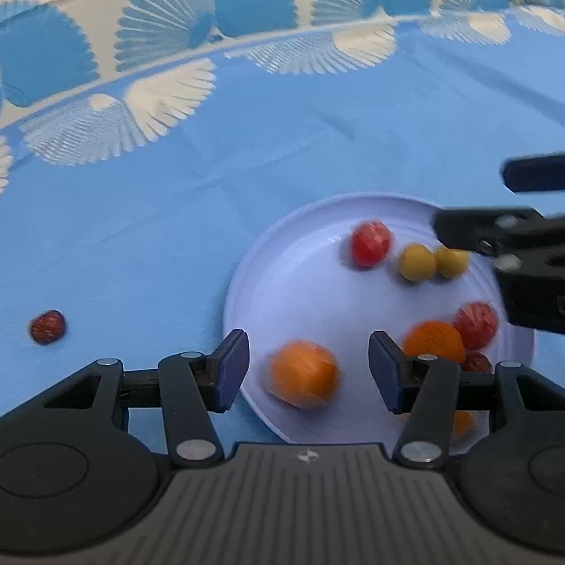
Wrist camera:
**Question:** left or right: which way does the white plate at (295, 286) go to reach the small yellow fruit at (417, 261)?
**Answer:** Right

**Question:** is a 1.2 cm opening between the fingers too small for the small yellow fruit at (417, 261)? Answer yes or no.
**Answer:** Yes

